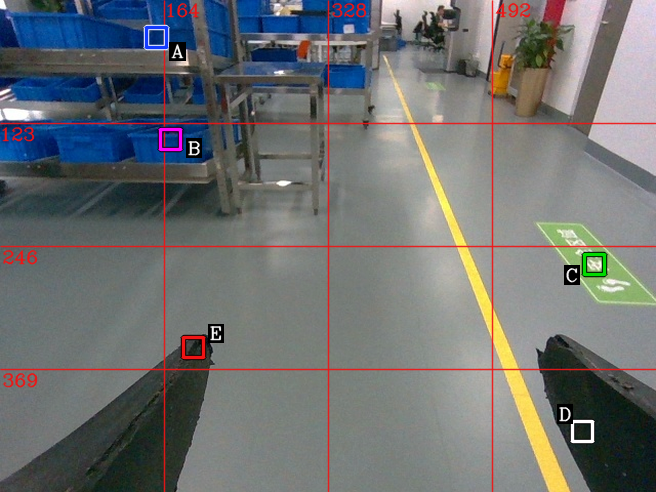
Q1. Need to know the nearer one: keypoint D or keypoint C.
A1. Keypoint D.

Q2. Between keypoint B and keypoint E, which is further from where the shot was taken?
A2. Keypoint B.

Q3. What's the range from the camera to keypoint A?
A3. Roughly 2.29 meters.

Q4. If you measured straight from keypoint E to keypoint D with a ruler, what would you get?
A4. Roughly 0.08 meters.

